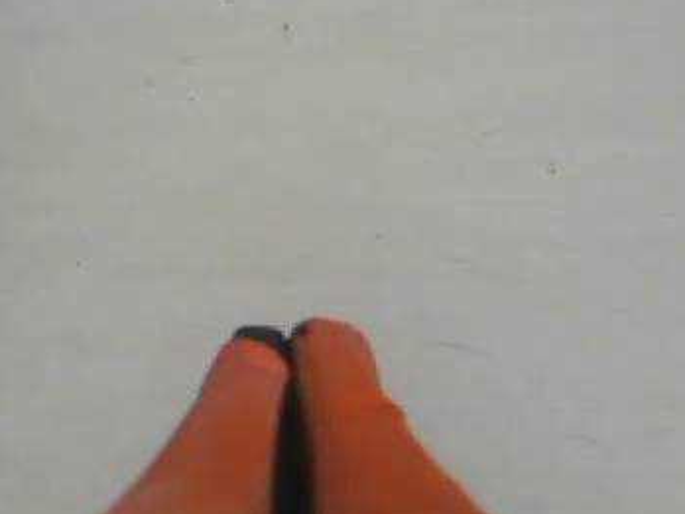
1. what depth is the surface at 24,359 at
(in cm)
35.7 cm
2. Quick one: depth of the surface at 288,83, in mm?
472 mm
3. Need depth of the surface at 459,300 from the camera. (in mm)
354 mm
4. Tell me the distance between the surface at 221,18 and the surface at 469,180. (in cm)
20.1 cm
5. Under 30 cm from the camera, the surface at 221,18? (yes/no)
no
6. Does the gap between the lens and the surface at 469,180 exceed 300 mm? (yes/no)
yes
